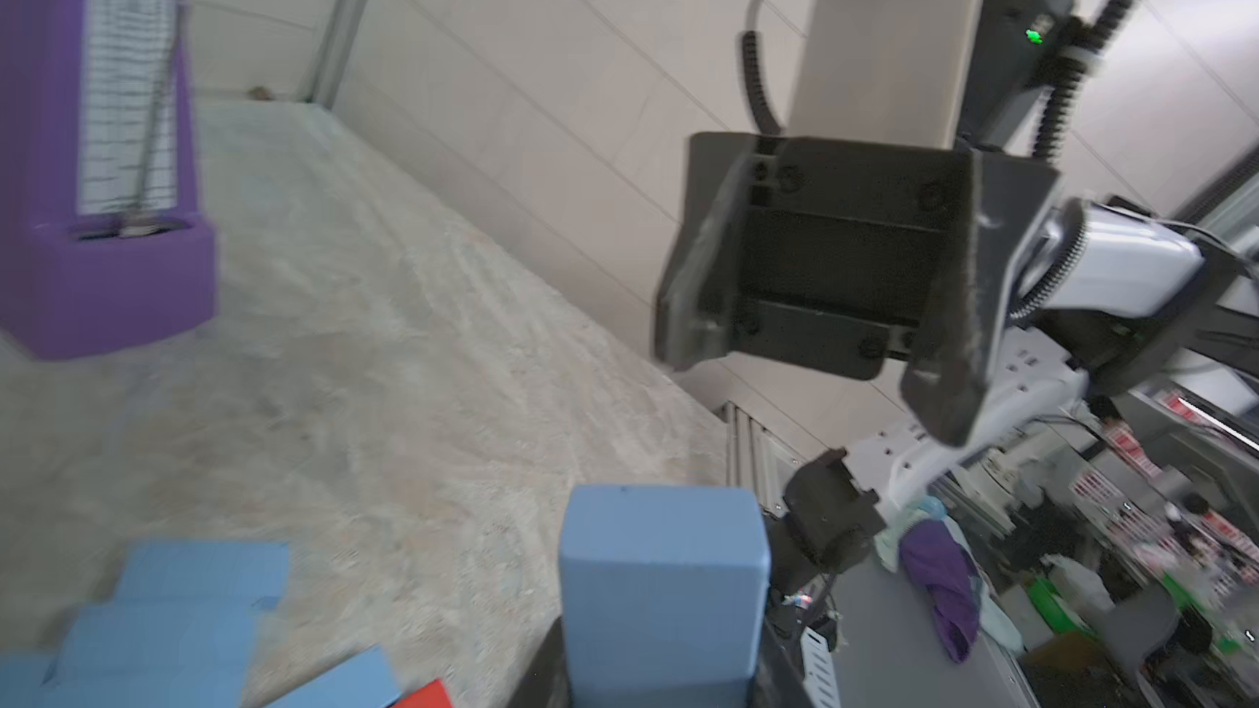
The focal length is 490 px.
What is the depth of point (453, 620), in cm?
29.6
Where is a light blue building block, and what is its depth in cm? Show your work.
Pixel: (663, 553)
Endpoints: (564, 627), (761, 627)
Size in the image = 761 − 564 = 197 px
Physical size ≈ 2.8 cm
Depth = focal length × physical size ÷ size in the image = 490 × 2.8 ÷ 197 = 7.0 cm
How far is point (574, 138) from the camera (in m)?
0.658
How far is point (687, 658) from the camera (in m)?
0.072
